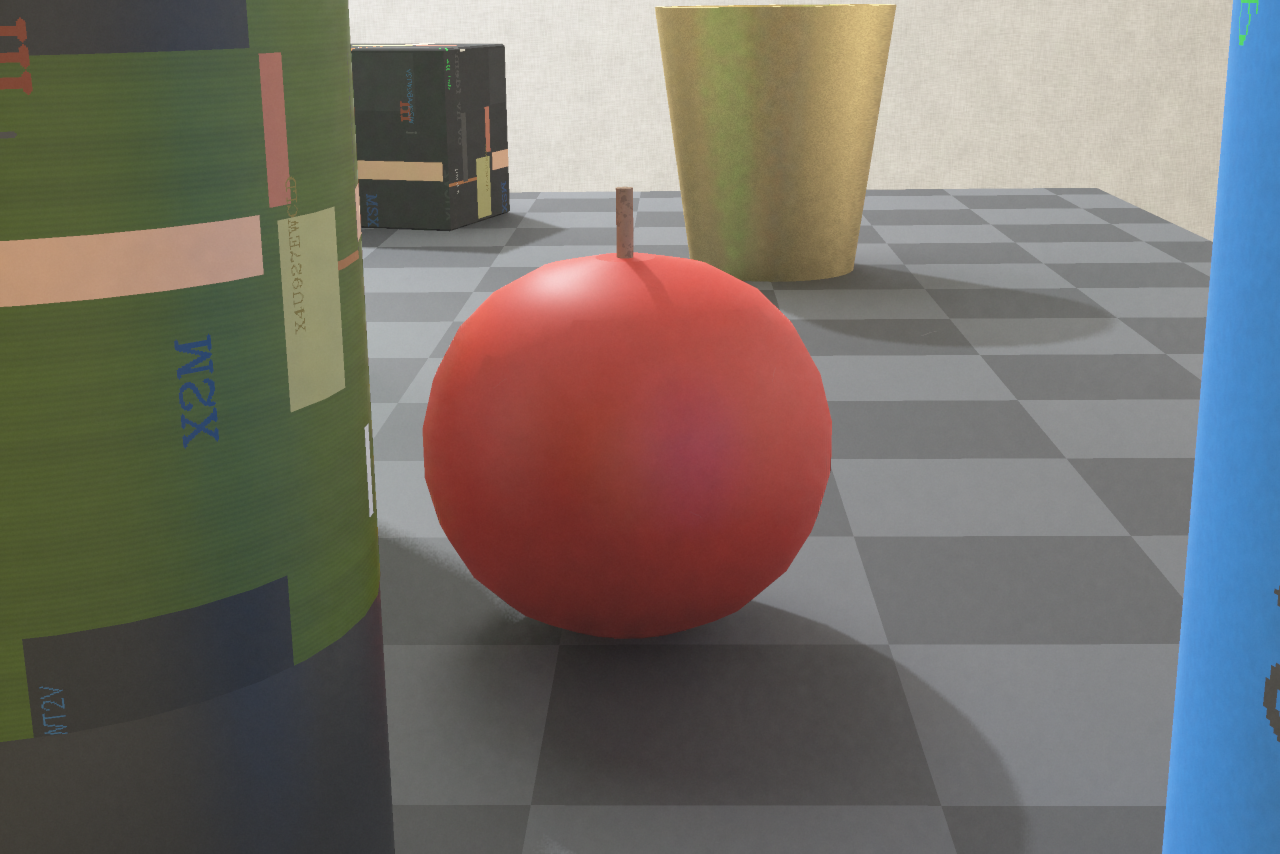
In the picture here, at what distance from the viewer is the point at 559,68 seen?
2938 millimetres

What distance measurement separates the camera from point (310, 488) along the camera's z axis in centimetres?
13.4

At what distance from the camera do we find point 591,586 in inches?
8.67

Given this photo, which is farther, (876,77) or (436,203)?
(436,203)

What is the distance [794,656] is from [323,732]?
109mm

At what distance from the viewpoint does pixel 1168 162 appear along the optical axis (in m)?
3.380

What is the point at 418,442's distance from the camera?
350mm

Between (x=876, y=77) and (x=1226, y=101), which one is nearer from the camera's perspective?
(x=1226, y=101)

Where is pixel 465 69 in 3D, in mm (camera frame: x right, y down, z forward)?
(-72, -147, 661)

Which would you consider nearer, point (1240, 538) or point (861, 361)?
point (1240, 538)

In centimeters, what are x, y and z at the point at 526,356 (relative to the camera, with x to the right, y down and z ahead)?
(-1.5, -1.0, 21.9)

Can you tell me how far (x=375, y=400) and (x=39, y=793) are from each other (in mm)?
266

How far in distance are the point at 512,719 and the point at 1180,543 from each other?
0.131 meters

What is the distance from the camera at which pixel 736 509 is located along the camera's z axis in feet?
0.715

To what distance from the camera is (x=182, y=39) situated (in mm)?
116

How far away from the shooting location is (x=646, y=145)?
302.5 centimetres
